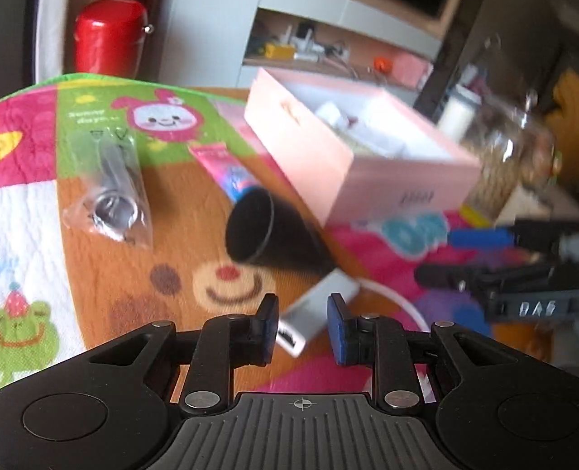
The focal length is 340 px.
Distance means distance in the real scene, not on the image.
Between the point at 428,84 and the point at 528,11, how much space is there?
2.090 metres

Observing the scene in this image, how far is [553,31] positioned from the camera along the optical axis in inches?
125.78

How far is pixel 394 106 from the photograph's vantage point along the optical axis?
426mm

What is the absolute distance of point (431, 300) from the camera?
24.4 centimetres

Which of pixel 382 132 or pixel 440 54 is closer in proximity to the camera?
pixel 382 132

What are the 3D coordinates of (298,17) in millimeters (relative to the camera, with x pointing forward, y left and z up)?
(1909, -49, 1428)

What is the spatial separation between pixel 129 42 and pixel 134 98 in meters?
0.786

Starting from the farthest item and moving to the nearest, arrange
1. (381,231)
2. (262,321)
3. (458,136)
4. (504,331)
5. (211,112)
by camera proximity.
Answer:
1. (458,136)
2. (211,112)
3. (381,231)
4. (504,331)
5. (262,321)

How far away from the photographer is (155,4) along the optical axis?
130.8 centimetres

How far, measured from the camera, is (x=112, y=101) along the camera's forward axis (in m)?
0.336

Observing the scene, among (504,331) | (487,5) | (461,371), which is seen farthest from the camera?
(487,5)

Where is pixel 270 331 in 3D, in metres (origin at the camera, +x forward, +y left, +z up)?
(0.109, 0.007, -0.032)

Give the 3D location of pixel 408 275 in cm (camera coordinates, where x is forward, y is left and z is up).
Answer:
(26.0, -9.5, -3.3)

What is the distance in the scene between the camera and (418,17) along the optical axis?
7.018 ft

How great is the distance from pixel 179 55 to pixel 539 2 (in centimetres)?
430.7

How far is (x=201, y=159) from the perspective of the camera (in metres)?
0.289

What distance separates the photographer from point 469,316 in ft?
0.788

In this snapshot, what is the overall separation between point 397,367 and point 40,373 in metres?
0.085

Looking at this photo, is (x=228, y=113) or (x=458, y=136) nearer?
(x=228, y=113)

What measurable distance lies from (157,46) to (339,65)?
4.262 feet

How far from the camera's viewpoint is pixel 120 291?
0.177m

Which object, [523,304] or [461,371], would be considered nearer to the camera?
[461,371]

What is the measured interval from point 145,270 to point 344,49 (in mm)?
2552
